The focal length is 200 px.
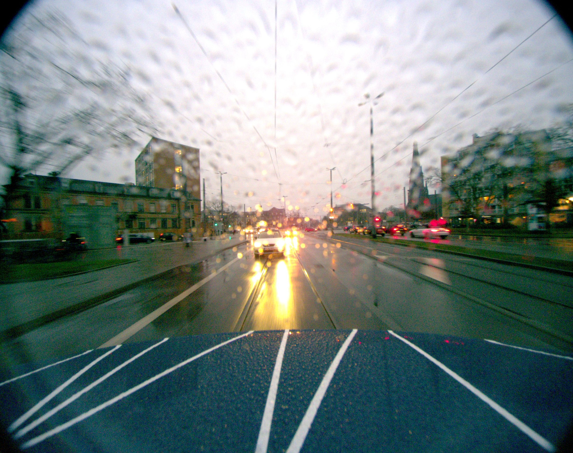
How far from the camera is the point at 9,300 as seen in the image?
499 cm

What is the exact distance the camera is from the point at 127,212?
1985 inches

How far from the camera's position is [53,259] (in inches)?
461

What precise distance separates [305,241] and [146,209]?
1995 inches

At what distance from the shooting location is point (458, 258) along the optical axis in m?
8.95

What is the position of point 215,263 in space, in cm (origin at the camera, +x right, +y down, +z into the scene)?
(-372, 176, 1031)

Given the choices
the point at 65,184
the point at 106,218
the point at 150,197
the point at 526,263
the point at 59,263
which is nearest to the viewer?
the point at 526,263

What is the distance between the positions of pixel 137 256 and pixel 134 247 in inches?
332

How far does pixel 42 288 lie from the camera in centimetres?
603

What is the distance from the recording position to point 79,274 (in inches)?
306

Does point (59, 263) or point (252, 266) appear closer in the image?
point (252, 266)

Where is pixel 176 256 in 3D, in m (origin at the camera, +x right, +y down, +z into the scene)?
(-7.00, 1.74, 12.72)

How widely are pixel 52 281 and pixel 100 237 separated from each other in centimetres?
1589

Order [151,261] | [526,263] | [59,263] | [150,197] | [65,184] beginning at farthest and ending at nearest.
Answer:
[150,197], [65,184], [59,263], [151,261], [526,263]

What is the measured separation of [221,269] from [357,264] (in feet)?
18.8

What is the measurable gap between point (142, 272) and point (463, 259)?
1363cm

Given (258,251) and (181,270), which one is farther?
(258,251)

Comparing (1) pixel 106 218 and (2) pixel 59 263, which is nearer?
(2) pixel 59 263

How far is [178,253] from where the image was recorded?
46.1 feet

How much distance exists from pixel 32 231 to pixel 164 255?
161ft

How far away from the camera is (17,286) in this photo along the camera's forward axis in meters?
6.35

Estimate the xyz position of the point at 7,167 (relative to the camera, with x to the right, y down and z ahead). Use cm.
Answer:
(-1186, -257, 852)

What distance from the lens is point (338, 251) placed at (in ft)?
41.5
